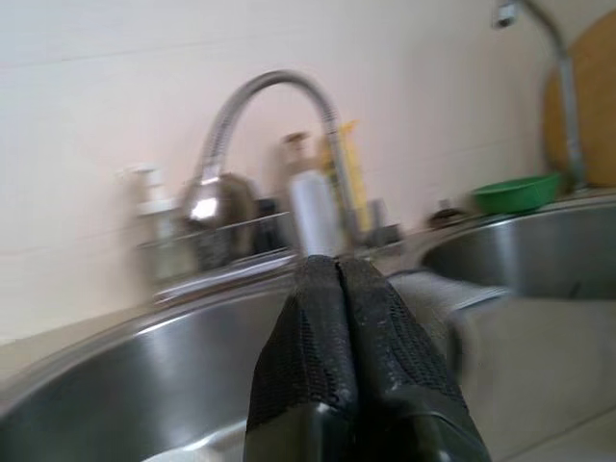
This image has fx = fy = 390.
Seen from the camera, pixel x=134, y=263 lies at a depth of 53.0 cm.
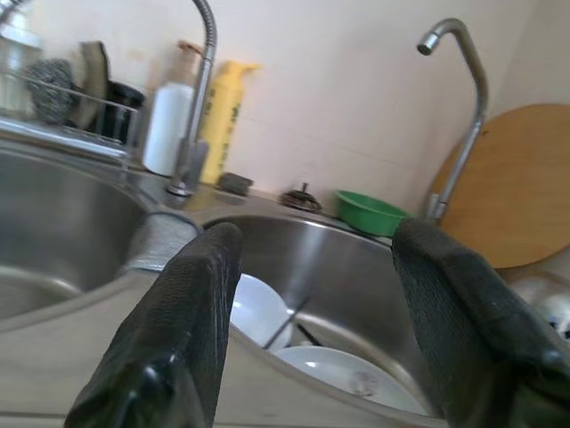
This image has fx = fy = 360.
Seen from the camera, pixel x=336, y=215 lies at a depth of 62.1 cm.
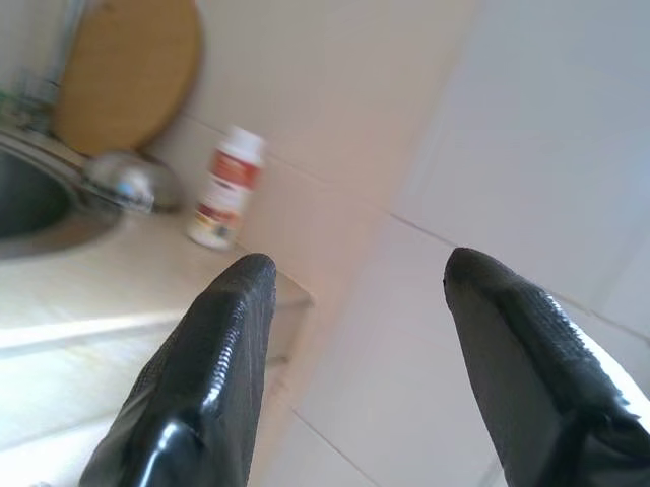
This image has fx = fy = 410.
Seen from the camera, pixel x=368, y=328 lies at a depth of 41.3 cm.
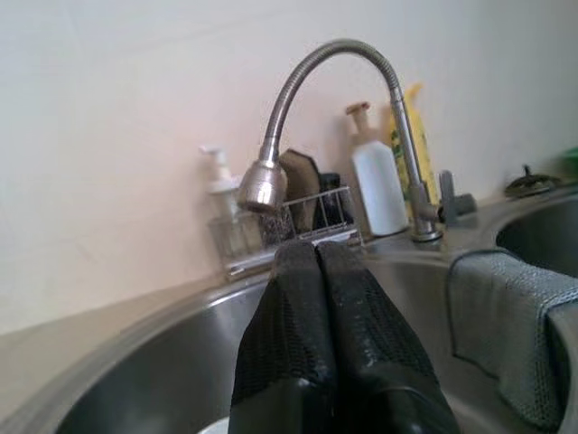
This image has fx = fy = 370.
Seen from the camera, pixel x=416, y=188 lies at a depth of 45.4 cm.
